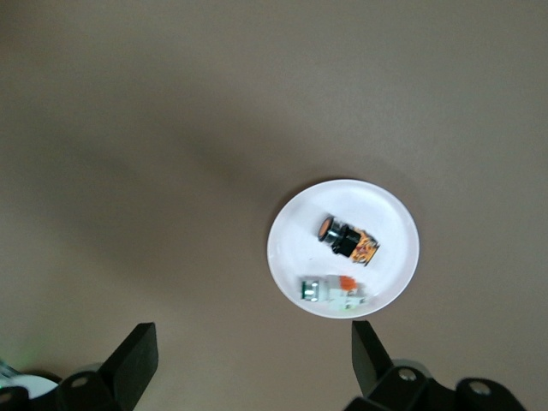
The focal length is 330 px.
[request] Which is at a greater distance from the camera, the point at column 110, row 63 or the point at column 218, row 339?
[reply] The point at column 218, row 339
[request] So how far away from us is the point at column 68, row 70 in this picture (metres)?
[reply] About 0.398 m
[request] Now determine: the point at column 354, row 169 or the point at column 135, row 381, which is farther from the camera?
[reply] The point at column 354, row 169
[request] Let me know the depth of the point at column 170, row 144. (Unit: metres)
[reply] About 0.410 m
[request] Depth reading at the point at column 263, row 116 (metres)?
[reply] About 0.392 m
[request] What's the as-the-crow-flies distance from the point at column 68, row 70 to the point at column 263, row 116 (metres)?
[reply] About 0.245 m
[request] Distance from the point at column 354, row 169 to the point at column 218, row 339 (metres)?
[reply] About 0.307 m
